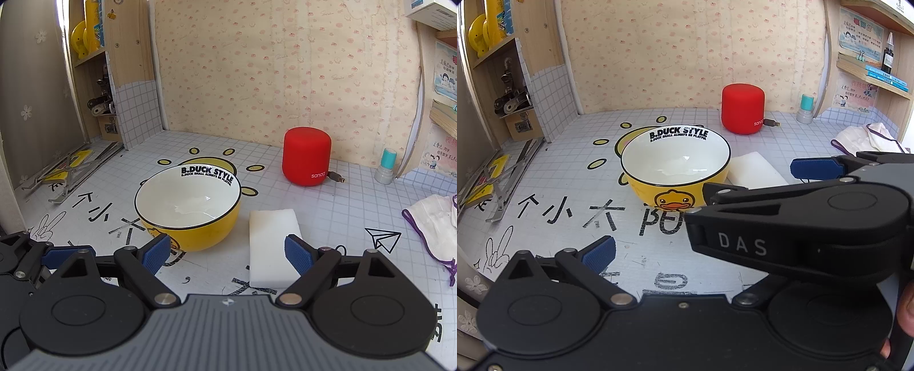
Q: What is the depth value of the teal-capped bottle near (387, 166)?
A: Looks like 30.8 centimetres.
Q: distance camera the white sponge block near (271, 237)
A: About 22.8 centimetres.
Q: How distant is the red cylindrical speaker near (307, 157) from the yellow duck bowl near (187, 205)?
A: I'd say 18.3 centimetres.
